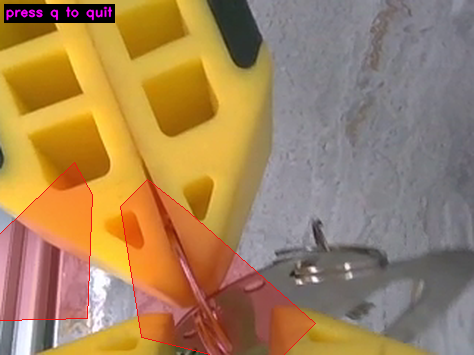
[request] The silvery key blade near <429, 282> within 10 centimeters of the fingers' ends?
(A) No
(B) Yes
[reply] A
